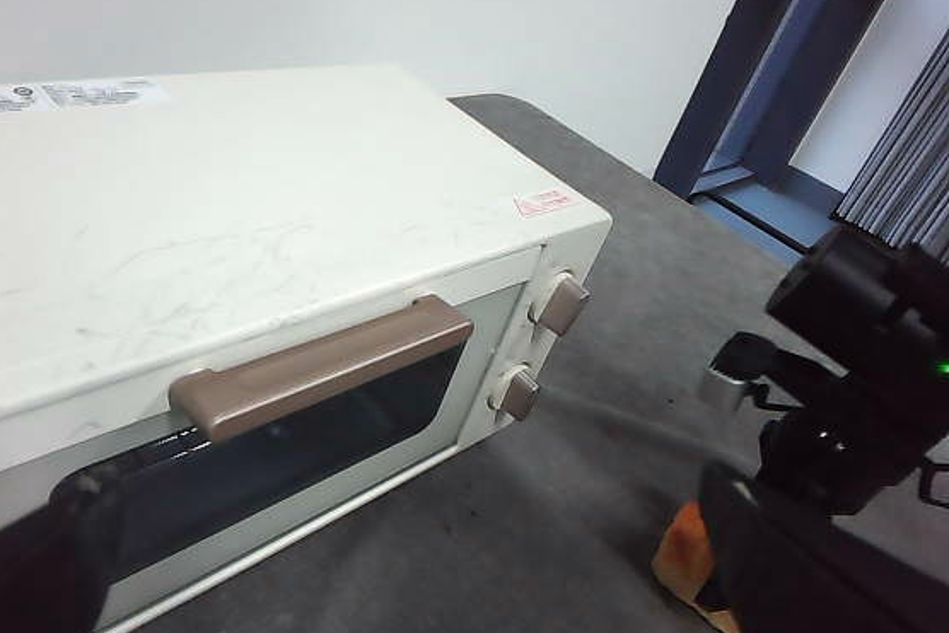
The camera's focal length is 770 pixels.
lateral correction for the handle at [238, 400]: Left.
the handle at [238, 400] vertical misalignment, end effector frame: 6 centimeters down.
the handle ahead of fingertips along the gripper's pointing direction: 14 centimeters.
